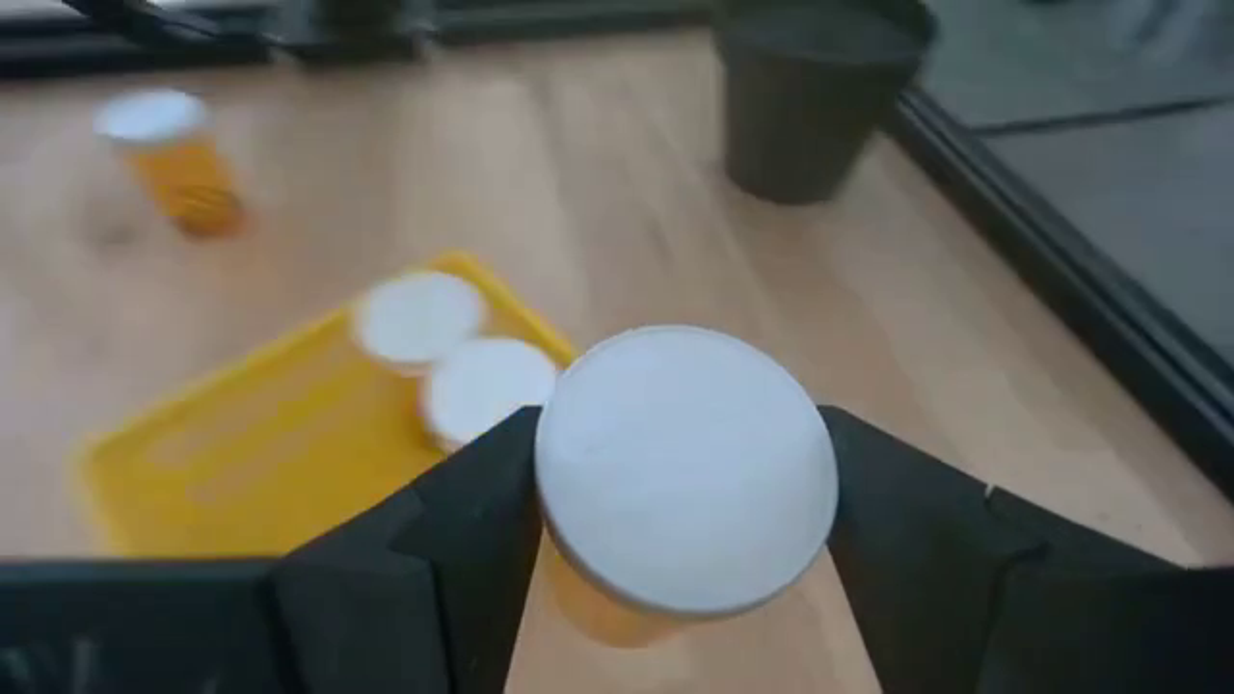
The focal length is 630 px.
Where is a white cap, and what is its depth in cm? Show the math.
Pixel: (683, 440)
Endpoints: (536, 471), (835, 471)
Span in the image = 835 - 536 = 299 px
Actual span ~ 4.5 cm
Distance = focal length * actual span / span in the image = 630 * 4.5 / 299 = 9.5 cm
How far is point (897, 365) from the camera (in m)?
0.313
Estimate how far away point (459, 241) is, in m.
0.362
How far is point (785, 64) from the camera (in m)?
0.311
